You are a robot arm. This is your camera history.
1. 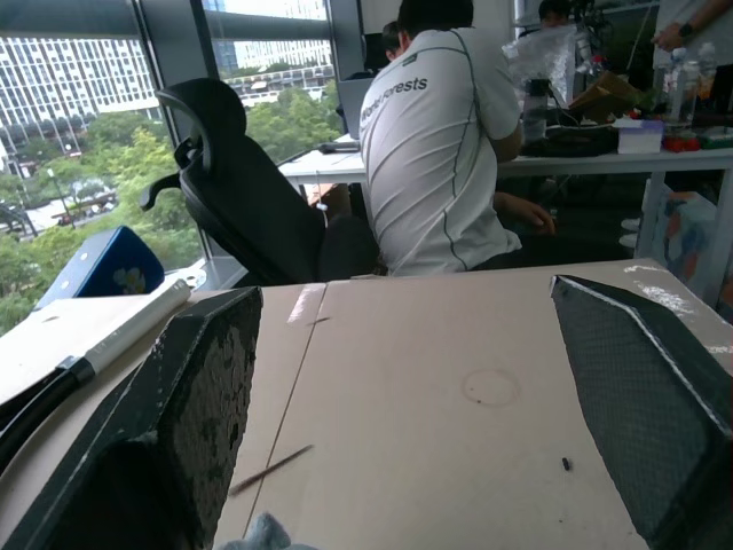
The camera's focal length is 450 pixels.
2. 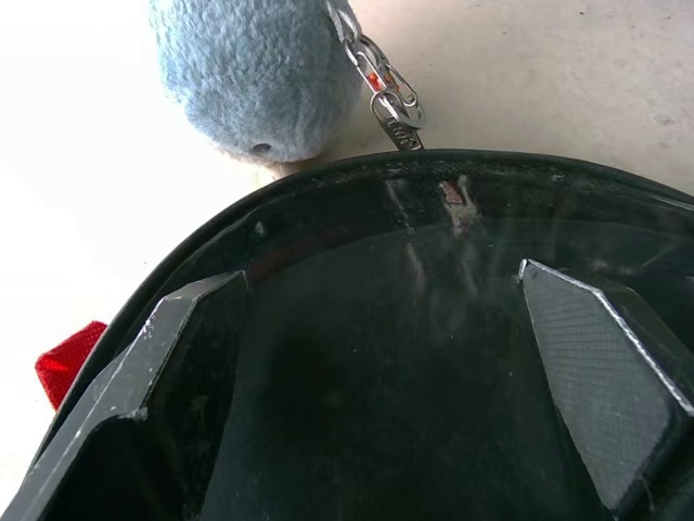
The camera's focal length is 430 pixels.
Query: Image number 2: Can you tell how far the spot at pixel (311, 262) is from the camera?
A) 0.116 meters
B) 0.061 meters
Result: A)
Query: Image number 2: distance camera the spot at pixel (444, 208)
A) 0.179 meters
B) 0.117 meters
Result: B)
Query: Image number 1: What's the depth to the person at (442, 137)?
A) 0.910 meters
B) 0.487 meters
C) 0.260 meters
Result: A)
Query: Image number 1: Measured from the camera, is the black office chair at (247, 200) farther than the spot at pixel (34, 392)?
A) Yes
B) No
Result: A)
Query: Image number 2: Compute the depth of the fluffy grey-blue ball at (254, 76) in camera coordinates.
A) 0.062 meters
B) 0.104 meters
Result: B)
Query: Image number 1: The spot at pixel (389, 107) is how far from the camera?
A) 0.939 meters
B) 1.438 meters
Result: A)
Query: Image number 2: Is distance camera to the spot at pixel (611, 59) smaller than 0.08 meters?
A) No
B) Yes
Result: A)
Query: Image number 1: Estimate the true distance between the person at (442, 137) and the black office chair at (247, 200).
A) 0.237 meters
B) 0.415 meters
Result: B)
